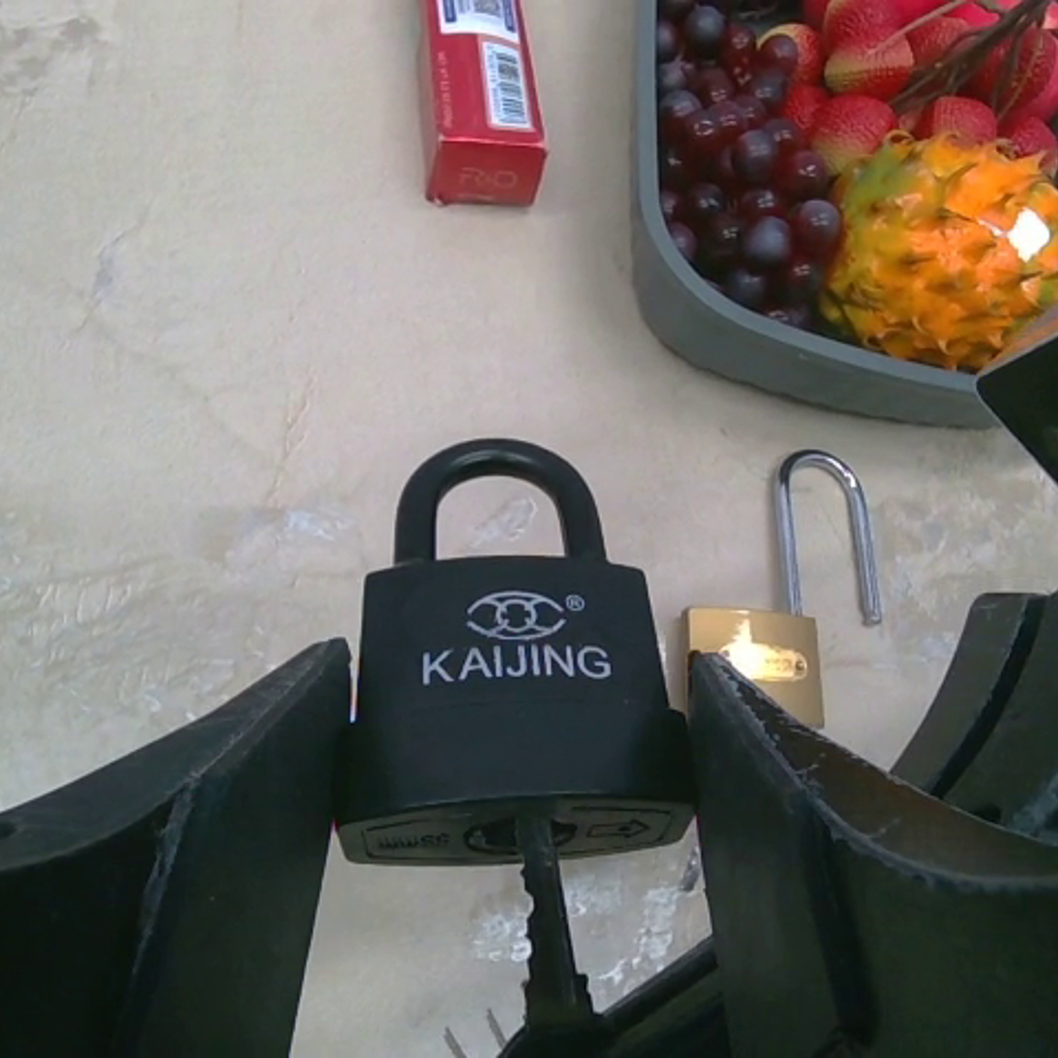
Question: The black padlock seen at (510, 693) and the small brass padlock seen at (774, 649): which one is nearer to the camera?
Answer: The black padlock.

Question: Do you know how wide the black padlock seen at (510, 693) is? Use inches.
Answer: About 2.0 in.

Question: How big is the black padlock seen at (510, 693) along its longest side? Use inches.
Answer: About 3.2 in.

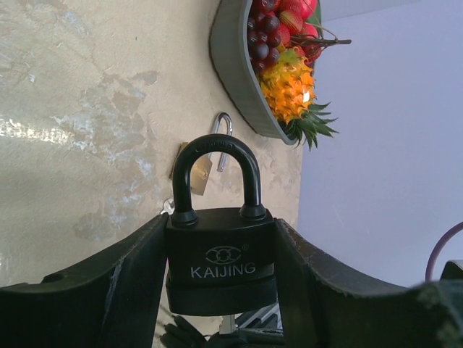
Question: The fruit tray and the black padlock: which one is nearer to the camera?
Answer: The black padlock.

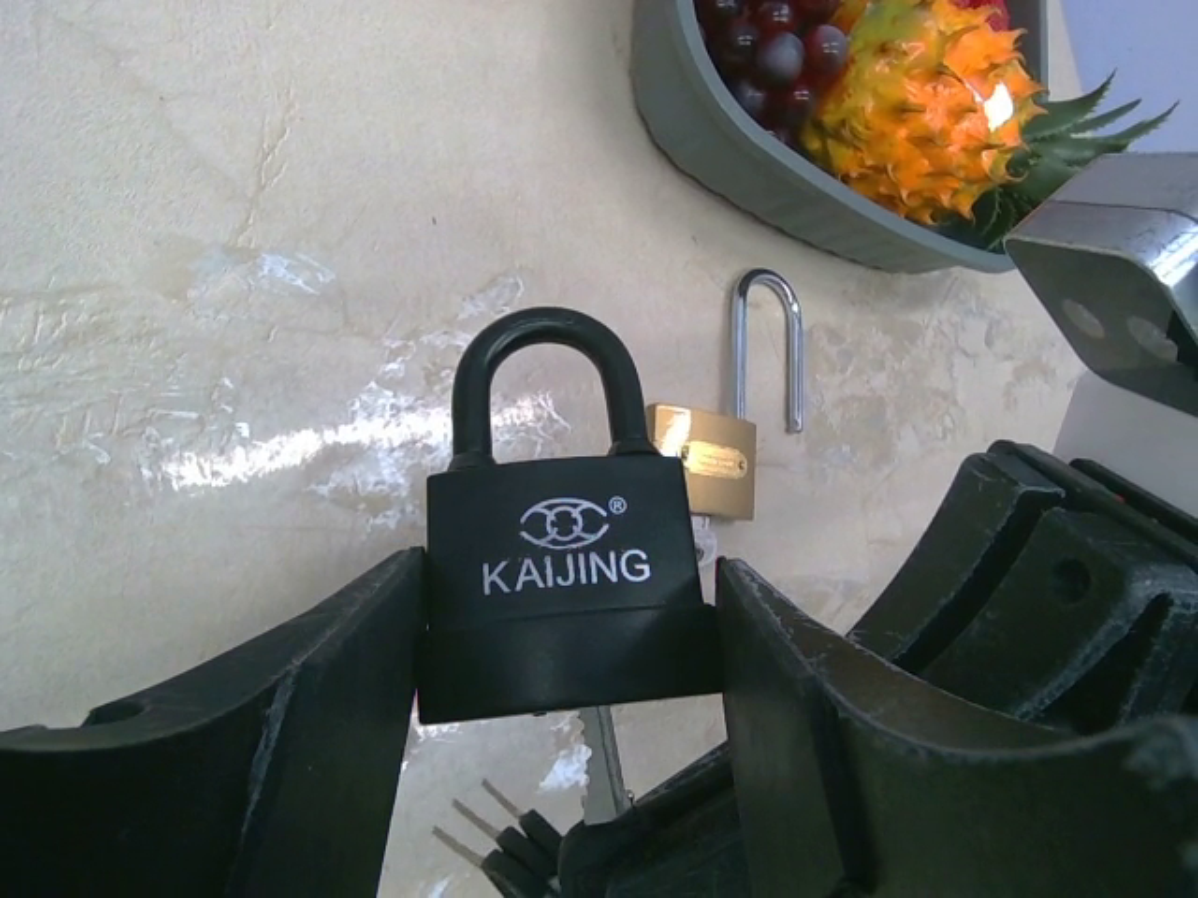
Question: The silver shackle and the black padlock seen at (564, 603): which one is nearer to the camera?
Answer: The black padlock.

